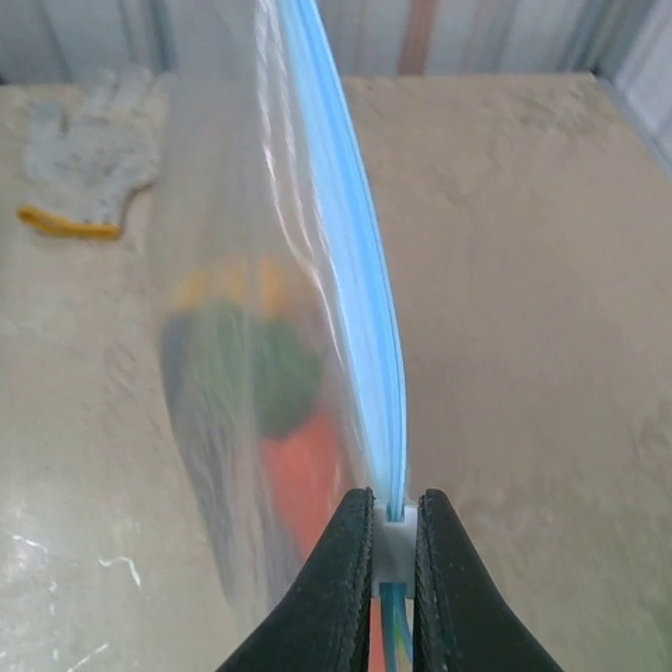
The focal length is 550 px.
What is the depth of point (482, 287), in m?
0.493
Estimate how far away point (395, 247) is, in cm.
50.4
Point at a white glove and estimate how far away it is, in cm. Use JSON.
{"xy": [91, 157], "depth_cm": 49.9}
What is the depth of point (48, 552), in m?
0.334
